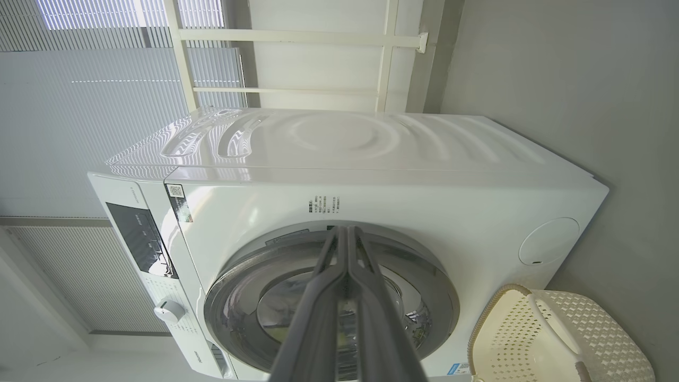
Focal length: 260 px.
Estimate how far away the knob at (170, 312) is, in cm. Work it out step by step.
Actual size ~ 5.2 cm
Edges: (158, 303), (179, 319)
Size in pixels = sqrt((179 - 158)**2 + (319 - 303)**2) = 26 px
Distance from the camera = focal length * actual size / size in pixels = 260 * 5.2 / 26 = 52.0 cm
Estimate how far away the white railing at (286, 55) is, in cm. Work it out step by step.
Actual size ~ 78.4 cm
Edges: (175, 55), (392, 55)
Size in pixels = 392 - 175 = 217 px
Distance from the camera = focal length * actual size / size in pixels = 260 * 78.4 / 217 = 93.9 cm
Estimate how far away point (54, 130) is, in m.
1.100
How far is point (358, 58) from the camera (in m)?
0.999
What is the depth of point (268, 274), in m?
0.417
